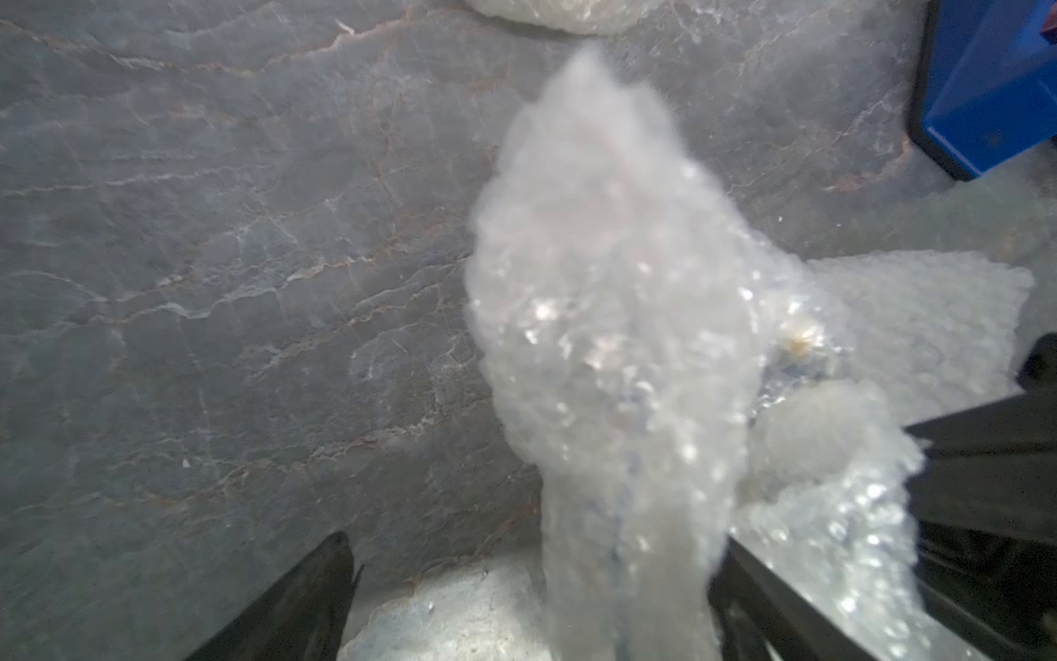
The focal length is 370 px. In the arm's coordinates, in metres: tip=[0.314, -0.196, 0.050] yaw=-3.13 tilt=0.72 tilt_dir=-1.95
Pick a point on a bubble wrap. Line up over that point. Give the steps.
Bubble wrap: pixel (581, 23)
Where the gripper would land: (488, 502)
Gap right in the picture ~ 0.041 m
Gap up in the picture ~ 0.203 m
Picture right, in the arm's axes = (cos(yaw), sin(yaw)) = (cos(-3.13), sin(-3.13)) = (-1.000, -0.012)
Picture up, in the arm's axes = (-sin(yaw), cos(yaw)) = (0.012, -1.000)
Move = gap right * picture right + gap up * picture up = 0.041 * (-1.000, -0.012) + 0.203 * (0.012, -1.000) = (-0.039, -0.203) m
New position = tip + move = (0.314, -0.196) + (-0.039, -0.203) = (0.275, -0.399) m
Length of the move = sqrt((-0.039)**2 + (-0.203)**2) = 0.207 m
Lined up before the move (within 0.02 m)? 0.207 >= 0.02, so no
